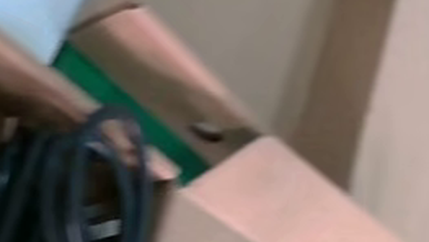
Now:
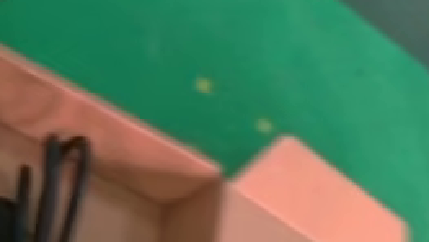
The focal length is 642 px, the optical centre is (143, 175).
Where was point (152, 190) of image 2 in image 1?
out of view
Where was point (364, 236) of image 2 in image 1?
out of view
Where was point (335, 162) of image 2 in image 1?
out of view
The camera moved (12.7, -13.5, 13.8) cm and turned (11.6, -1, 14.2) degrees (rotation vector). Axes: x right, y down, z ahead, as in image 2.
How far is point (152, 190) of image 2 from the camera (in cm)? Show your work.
Same point in image 1: out of view, so can't triangulate
Depth ≈ 38.2 cm
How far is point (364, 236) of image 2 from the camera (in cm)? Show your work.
Same point in image 1: out of view, so can't triangulate
Depth ≈ 42.4 cm
